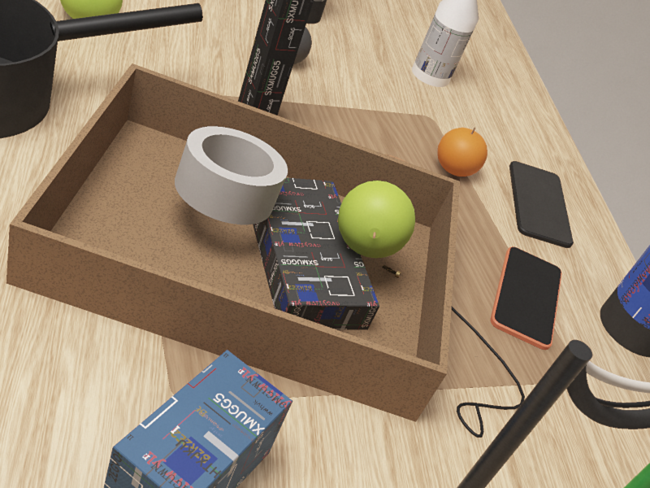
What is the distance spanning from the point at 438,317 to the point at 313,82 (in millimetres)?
492

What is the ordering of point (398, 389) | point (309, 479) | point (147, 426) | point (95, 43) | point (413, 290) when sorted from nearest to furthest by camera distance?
point (147, 426)
point (309, 479)
point (398, 389)
point (413, 290)
point (95, 43)

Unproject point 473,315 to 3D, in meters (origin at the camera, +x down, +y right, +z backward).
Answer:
(0.079, 0.165, -0.897)

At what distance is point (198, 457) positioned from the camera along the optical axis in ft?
1.899

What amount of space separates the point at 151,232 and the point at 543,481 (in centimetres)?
45.8

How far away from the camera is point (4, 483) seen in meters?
0.605

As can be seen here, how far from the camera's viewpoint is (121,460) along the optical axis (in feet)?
1.862

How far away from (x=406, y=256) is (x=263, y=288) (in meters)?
0.191

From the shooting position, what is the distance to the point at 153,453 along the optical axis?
0.571m

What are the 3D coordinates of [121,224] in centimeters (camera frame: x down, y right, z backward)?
(-2.0, -20.9, -83.2)

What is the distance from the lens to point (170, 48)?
1106 millimetres

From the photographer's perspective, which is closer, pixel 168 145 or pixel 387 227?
pixel 387 227

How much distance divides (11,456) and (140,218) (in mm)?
298

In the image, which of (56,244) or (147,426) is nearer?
(147,426)

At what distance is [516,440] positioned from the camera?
0.491m

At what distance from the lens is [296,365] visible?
0.742 meters

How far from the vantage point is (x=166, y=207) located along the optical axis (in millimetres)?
869

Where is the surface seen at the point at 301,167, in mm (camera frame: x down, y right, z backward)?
(-90, -28, -960)

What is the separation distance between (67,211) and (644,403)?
571 mm

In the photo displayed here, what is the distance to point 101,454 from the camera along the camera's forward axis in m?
0.645

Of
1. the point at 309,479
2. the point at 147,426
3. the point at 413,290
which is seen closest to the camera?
the point at 147,426

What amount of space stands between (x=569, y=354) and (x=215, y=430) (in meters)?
0.277

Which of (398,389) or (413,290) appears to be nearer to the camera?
(398,389)
